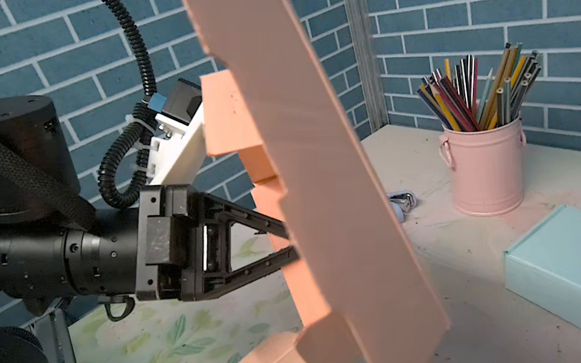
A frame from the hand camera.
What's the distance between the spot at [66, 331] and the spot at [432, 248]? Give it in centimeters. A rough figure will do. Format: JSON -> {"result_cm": 54}
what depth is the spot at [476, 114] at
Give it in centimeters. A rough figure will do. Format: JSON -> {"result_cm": 55}
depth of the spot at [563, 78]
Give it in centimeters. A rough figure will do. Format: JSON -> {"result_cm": 61}
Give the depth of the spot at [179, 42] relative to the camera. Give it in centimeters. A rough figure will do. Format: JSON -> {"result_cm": 71}
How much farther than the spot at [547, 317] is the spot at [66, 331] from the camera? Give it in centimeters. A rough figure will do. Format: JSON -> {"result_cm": 23}
